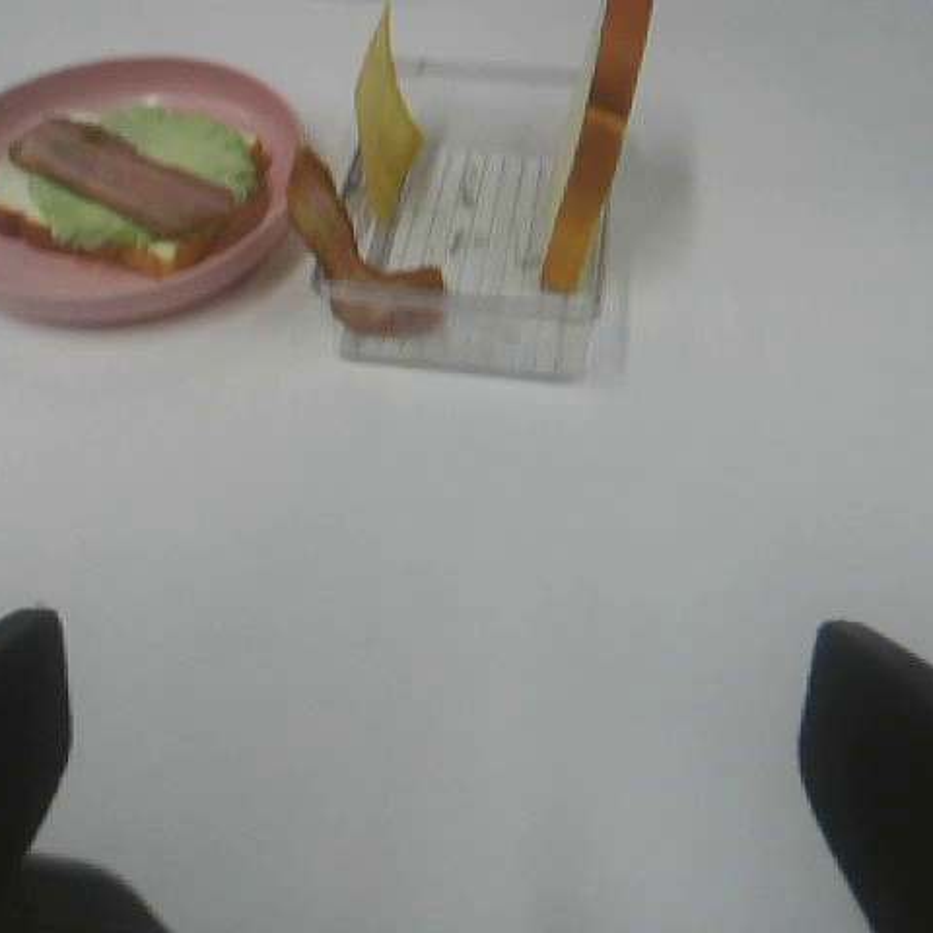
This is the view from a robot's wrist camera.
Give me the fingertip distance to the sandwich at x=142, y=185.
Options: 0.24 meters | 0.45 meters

0.45 meters

